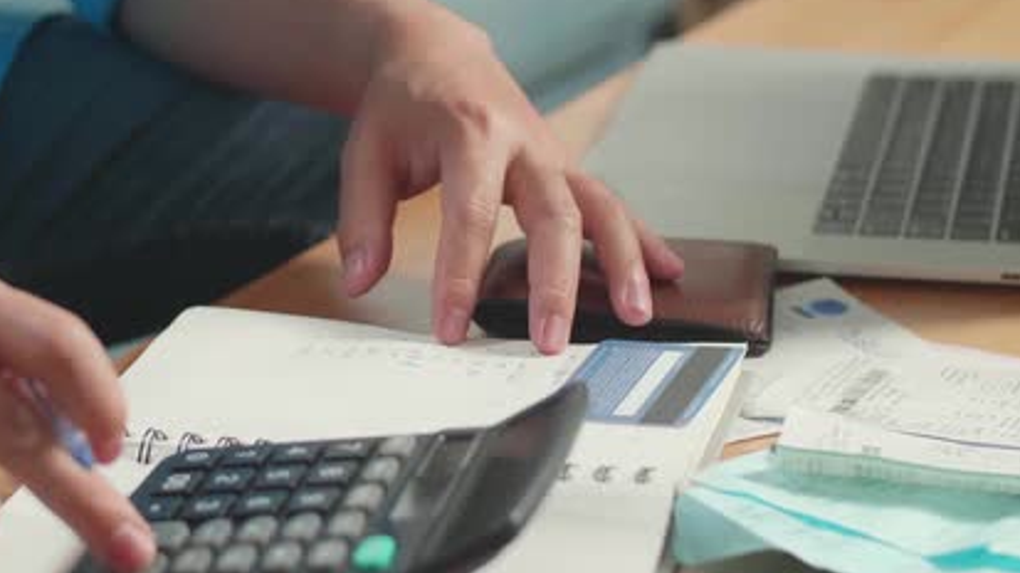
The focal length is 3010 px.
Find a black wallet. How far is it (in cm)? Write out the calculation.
Pixel: (680, 305)
Edge pixels: (480, 297), (771, 295)
Size in pixels = √((771 - 480)² + (297 - 295)²) = 291 px
Actual size ≈ 11.0 cm
Depth = focal length × actual size / size in pixels = 3010 × 11.0 / 291 = 113.8 cm
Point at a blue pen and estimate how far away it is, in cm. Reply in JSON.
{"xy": [28, 384], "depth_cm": 92.2}
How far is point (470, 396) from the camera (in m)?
1.055
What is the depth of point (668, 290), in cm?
114.2
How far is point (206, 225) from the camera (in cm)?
146.5
